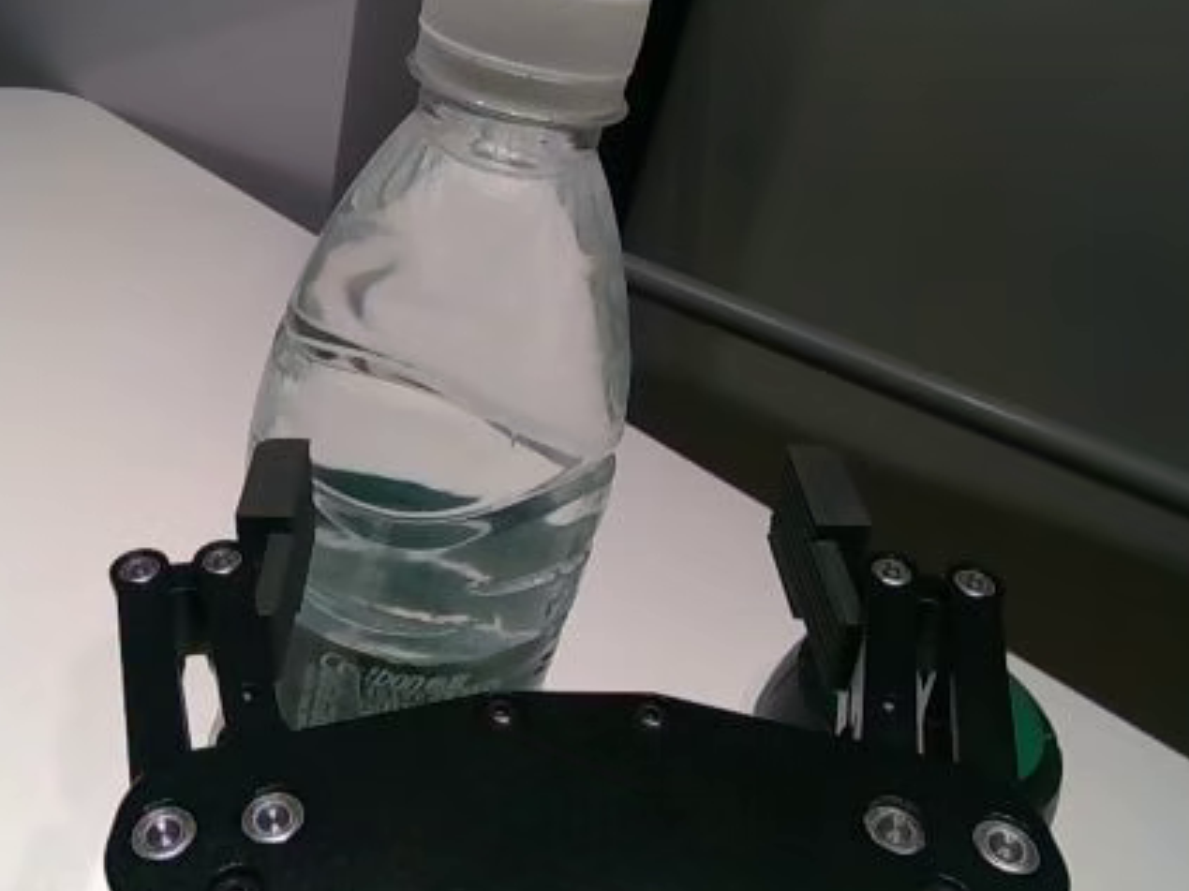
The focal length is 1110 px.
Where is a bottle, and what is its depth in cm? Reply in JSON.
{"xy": [451, 347], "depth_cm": 14.7}
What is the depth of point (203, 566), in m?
0.144
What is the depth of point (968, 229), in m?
0.731
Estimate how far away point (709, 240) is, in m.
0.841
